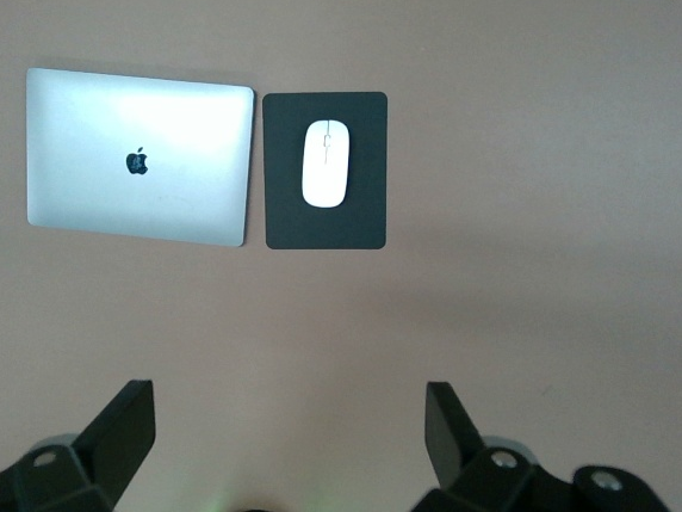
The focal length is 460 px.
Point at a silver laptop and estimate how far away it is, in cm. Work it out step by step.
Pixel: (132, 156)
Endpoints: (27, 147), (248, 167)
Span in pixels = √((248 − 27)² + (167 − 147)²) = 222 px
True span ≈ 30.8 cm
Depth = focal length × true span / span in pixels = 460 × 30.8 / 222 = 63.8 cm
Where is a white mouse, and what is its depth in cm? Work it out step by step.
Pixel: (327, 142)
Endpoints: (322, 207), (329, 120)
Span in pixels = √((329 − 322)² + (207 − 120)²) = 87 px
True span ≈ 11.4 cm
Depth = focal length × true span / span in pixels = 460 × 11.4 / 87 = 60.3 cm
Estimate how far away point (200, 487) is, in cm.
70.5
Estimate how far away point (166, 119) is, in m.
0.613
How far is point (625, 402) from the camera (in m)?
0.660
